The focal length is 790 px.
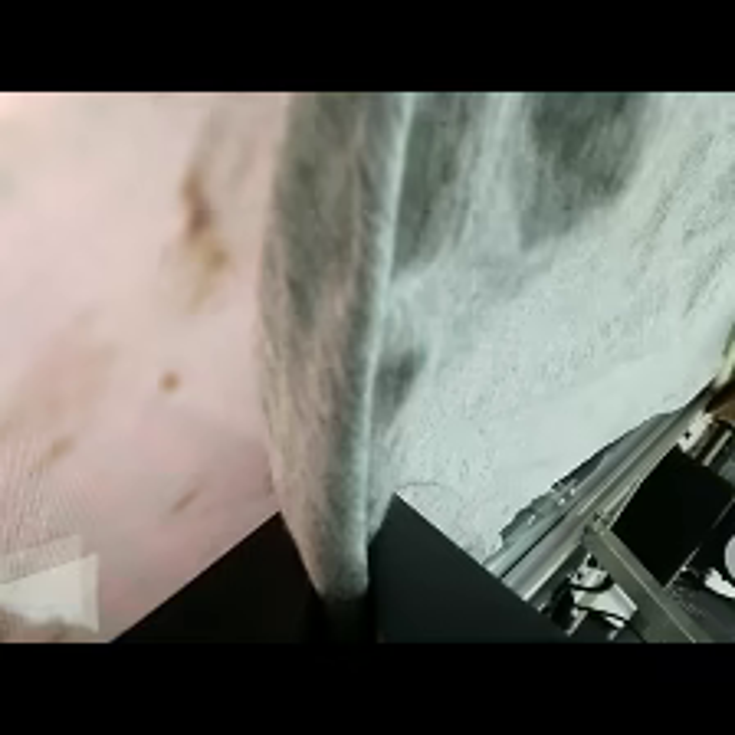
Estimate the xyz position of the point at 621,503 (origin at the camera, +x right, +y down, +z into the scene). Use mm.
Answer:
(236, 105, 665)

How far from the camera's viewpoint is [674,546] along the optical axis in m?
0.728

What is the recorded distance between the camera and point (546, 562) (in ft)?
1.970

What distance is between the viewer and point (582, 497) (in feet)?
2.033

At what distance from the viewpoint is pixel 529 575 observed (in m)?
0.593

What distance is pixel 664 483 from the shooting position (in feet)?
2.420

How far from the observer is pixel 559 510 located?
60.6cm

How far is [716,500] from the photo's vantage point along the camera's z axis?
717 mm

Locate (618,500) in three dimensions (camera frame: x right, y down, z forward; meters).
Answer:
(0.227, 0.099, 0.648)

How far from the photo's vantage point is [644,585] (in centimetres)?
58.4

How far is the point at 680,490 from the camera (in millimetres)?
729
